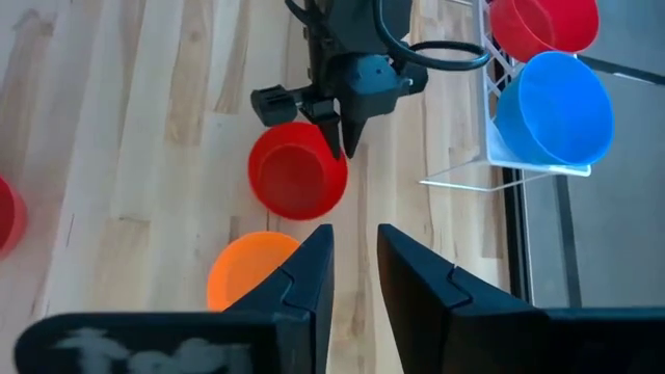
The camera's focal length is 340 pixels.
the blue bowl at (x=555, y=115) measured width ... 0.119 meters
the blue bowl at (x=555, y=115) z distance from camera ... 0.377 meters
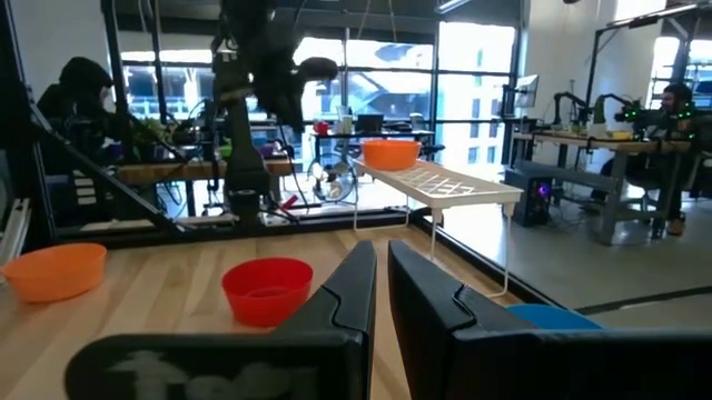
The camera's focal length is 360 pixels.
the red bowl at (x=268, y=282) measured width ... 0.109 meters
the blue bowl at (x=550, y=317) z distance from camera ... 0.390 meters
